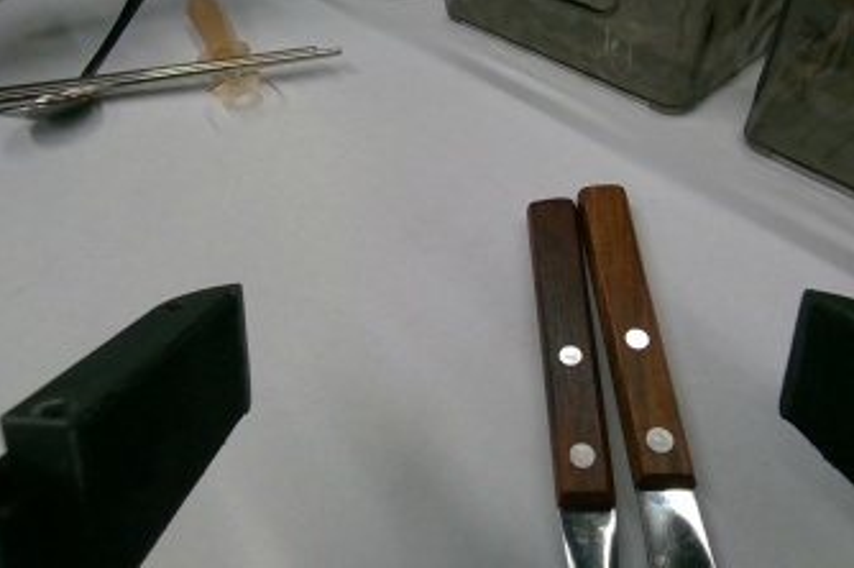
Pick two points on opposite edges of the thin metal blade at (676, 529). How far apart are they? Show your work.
Real size ≈ 1.2 cm
Opposite edges: (644, 535), (702, 525)
Size in pixels = √((702 − 644)² + (535 − 525)²) = 59 px
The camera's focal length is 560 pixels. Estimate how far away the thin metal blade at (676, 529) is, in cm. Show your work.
Depth = focal length × real size / size in pixels = 560 × 1.2 / 59 = 11.4 cm
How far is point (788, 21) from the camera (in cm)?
16.5
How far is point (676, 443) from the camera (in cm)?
12.5
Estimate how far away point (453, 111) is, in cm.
23.8
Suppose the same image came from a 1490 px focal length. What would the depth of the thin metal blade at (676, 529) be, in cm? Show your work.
Depth = focal length × real size / size in pixels = 1490 × 1.2 / 59 = 30.3 cm
